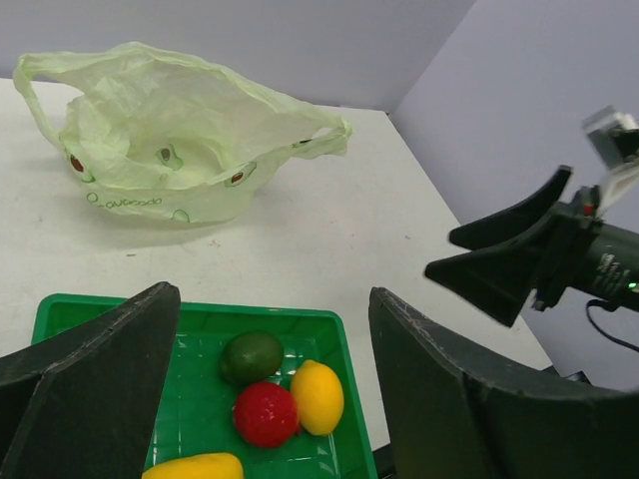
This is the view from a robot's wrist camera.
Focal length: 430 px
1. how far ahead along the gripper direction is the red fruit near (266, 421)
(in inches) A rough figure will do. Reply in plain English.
The remaining forward travel before the fingers are even with the red fruit near (266, 421) is 3 inches.
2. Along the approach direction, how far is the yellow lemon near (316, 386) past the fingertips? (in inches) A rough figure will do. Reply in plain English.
The axial distance from the jaws to the yellow lemon near (316, 386) is 5 inches.
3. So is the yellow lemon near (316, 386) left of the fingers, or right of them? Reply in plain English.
To grasp the yellow lemon near (316, 386), the jaws have to slide right.
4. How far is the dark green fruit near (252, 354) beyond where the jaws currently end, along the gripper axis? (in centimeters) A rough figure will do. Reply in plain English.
The fingertips would draw level with the dark green fruit near (252, 354) after a forward move of 14 centimeters.
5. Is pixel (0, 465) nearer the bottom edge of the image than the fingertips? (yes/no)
Yes.
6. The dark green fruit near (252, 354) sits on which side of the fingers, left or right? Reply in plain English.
In the photo, the dark green fruit near (252, 354) is found to the left of the gripper.
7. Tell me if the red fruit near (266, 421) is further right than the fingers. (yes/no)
no
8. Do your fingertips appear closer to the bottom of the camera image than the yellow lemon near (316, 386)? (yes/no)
No.
